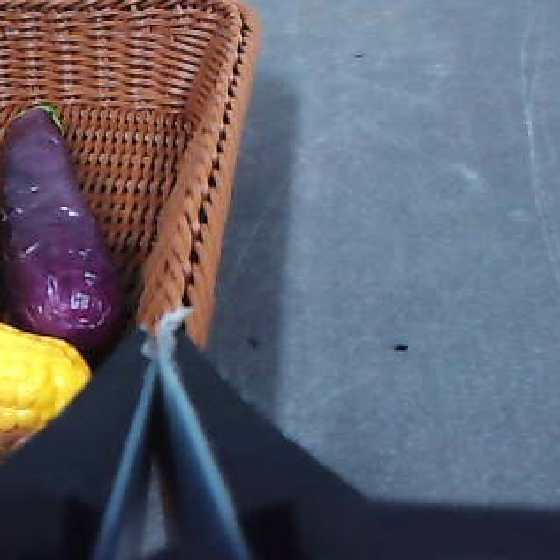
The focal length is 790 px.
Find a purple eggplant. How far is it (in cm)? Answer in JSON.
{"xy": [57, 267], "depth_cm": 25.3}
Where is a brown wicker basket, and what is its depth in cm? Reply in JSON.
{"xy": [147, 69], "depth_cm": 41.0}
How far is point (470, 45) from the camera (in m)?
0.48
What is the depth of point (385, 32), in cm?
50.5
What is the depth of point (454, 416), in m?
0.26
